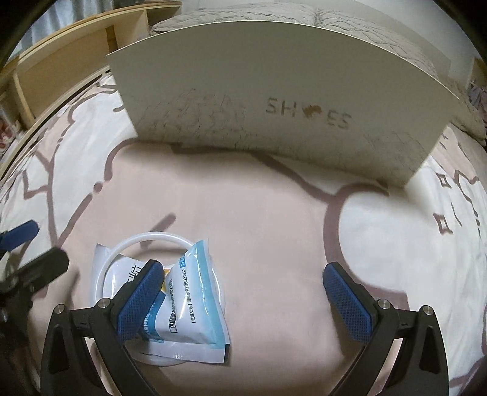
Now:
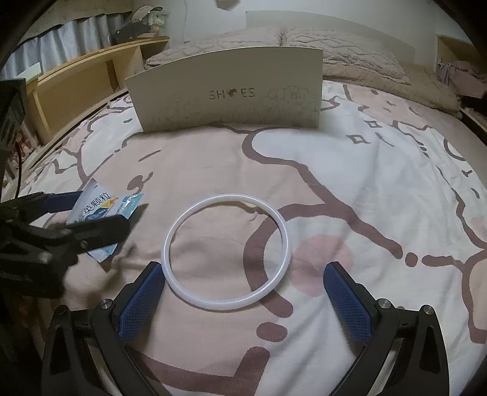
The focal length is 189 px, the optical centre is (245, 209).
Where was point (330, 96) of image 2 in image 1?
hidden
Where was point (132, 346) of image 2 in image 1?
on the gripper
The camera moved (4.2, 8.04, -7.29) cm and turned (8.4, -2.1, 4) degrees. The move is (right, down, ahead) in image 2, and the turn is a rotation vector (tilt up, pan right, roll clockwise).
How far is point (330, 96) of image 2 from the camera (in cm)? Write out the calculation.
Match in image 1: hidden, so can't triangulate
Depth: about 33.7 cm
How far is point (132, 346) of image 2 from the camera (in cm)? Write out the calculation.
Match in image 1: it moves with the camera, so can't triangulate
Depth: about 6.7 cm
